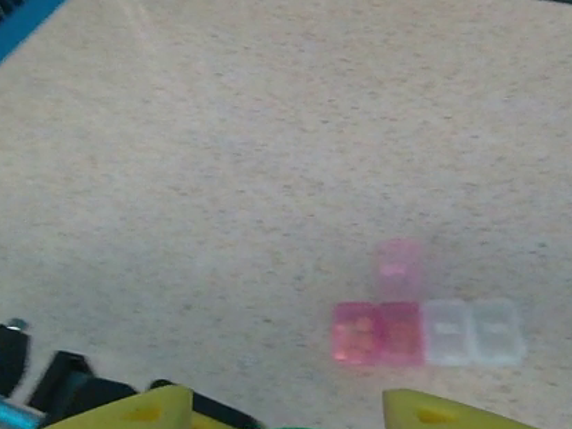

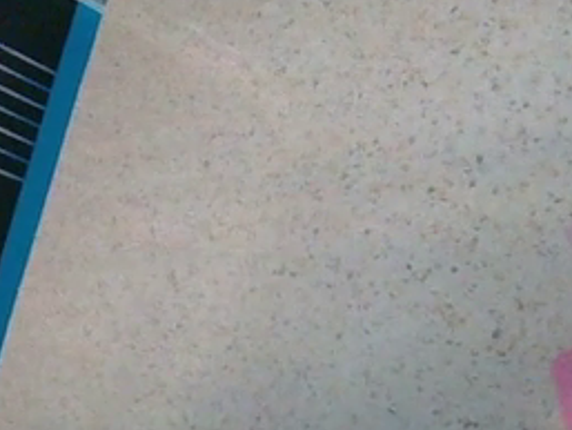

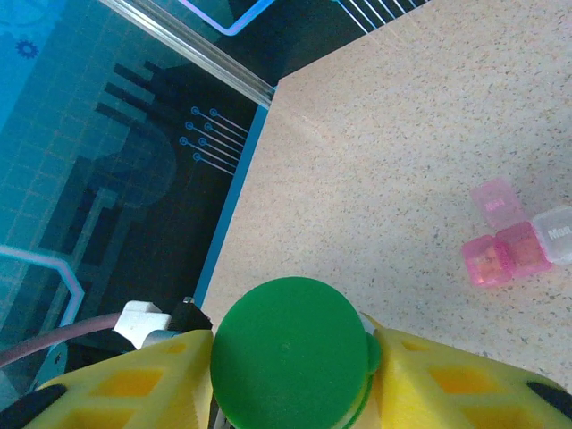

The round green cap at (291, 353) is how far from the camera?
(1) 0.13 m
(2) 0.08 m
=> (2) 0.08 m
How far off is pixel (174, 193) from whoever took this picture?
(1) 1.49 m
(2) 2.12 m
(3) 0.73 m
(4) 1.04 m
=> (3) 0.73 m
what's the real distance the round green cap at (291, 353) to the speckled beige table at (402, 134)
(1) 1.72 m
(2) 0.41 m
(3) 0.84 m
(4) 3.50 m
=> (2) 0.41 m
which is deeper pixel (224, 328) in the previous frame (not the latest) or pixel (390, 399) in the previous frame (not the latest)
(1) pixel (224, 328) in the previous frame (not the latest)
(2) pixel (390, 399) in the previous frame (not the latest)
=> (1) pixel (224, 328) in the previous frame (not the latest)
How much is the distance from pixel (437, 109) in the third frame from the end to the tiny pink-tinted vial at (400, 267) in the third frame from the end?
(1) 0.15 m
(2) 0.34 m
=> (1) 0.15 m
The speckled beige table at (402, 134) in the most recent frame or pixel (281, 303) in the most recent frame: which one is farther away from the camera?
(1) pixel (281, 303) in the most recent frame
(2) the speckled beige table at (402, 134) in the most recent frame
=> (2) the speckled beige table at (402, 134) in the most recent frame
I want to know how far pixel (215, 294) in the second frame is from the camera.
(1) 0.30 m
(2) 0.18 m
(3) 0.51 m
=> (3) 0.51 m
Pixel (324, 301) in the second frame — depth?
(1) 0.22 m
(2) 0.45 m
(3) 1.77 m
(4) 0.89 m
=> (2) 0.45 m
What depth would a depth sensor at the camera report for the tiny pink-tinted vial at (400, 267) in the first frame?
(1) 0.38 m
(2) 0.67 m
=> (1) 0.38 m
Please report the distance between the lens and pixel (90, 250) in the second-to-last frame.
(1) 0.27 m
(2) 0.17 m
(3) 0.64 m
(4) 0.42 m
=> (3) 0.64 m
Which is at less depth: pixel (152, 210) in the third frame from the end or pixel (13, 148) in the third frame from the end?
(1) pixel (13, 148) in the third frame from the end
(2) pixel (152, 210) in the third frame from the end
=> (2) pixel (152, 210) in the third frame from the end
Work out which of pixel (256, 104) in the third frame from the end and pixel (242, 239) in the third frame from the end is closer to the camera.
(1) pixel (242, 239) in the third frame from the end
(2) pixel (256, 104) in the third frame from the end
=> (1) pixel (242, 239) in the third frame from the end
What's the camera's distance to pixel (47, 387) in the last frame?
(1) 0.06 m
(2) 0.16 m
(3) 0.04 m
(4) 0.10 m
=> (1) 0.06 m
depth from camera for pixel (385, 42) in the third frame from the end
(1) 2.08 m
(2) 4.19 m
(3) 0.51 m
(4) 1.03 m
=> (3) 0.51 m
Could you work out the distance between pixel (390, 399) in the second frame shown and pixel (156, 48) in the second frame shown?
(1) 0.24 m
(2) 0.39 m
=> (2) 0.39 m
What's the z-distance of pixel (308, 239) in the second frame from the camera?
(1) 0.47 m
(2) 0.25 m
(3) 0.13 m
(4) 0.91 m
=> (1) 0.47 m
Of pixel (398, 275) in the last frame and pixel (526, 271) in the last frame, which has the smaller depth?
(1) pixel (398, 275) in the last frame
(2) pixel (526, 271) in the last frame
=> (2) pixel (526, 271) in the last frame
